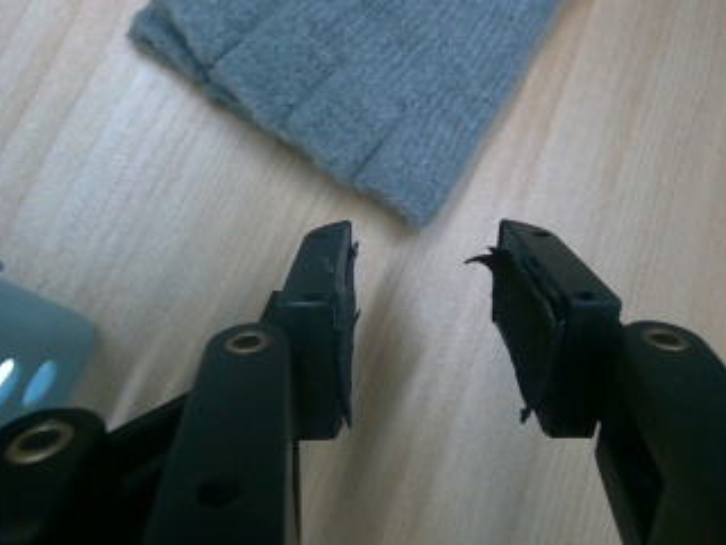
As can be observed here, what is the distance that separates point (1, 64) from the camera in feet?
0.437

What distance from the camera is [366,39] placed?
14.8cm

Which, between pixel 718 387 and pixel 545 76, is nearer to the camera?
pixel 718 387

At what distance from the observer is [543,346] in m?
0.079

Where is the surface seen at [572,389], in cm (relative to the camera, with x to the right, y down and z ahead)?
(3.4, 1.9, 7.7)

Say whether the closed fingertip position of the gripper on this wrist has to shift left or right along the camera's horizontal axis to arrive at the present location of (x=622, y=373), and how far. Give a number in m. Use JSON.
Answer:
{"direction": "right", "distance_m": 0.021}

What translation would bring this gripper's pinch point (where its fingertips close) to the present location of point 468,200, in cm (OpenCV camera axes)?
(1.5, -2.3, 3.4)

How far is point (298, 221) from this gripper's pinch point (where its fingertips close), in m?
0.045

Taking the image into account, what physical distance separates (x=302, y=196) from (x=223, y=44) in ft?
0.160

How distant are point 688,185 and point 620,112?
34mm

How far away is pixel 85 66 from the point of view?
0.136m

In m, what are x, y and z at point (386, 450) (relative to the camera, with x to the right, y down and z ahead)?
(0.006, 0.046, 0.127)

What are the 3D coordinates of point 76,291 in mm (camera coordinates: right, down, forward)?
(-70, 5, 124)

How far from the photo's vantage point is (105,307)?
4.90 inches

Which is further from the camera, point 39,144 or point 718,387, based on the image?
point 39,144

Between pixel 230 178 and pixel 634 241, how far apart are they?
0.406ft

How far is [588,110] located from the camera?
15.8cm

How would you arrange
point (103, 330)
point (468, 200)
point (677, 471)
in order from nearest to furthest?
point (677, 471), point (103, 330), point (468, 200)

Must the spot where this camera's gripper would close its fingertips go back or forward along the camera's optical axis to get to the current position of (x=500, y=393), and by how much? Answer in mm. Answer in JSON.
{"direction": "forward", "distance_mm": 24}

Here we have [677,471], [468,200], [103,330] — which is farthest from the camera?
[468,200]

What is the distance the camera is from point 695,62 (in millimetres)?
170

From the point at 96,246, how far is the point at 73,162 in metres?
0.023

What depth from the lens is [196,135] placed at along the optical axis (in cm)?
13.7

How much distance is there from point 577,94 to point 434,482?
129 mm

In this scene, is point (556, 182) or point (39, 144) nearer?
point (39, 144)

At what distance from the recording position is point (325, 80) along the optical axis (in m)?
0.143

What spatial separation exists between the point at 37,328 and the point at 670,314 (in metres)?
0.164
